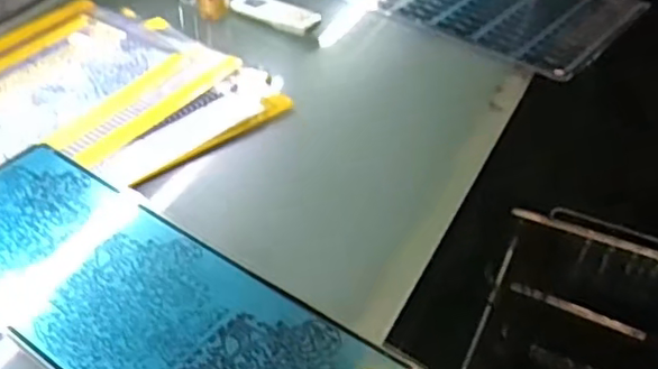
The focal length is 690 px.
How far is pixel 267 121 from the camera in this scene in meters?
0.893

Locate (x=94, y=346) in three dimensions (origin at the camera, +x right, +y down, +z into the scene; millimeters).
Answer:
(-218, 151, 617)

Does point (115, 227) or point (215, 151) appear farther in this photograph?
point (215, 151)

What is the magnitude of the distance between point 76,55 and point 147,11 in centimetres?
19.6

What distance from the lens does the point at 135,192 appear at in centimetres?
77.6

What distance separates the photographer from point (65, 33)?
1023 mm

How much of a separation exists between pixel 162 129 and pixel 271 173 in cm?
15.8

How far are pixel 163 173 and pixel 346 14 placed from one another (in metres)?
1.079

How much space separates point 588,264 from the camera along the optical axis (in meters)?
0.980

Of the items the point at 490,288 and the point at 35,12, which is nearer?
the point at 490,288

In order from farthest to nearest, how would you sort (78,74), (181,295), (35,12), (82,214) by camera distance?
(35,12) > (78,74) > (82,214) > (181,295)

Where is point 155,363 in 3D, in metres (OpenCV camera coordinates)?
(-0.159, 0.165, 0.613)

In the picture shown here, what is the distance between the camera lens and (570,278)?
39.64 inches

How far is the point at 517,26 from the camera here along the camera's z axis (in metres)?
1.120

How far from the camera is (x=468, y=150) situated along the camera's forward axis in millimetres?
814

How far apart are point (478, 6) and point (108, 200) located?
2.282 feet

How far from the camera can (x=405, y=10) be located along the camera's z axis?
1.170m

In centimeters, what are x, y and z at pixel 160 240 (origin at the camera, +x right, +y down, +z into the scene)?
(-18.2, 6.0, 72.5)

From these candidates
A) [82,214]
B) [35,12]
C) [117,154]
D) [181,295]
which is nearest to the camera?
[181,295]

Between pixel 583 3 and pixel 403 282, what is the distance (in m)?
0.705

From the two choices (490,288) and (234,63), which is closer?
(490,288)

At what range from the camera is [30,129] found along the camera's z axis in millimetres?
850

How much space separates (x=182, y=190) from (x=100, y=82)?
0.252 metres
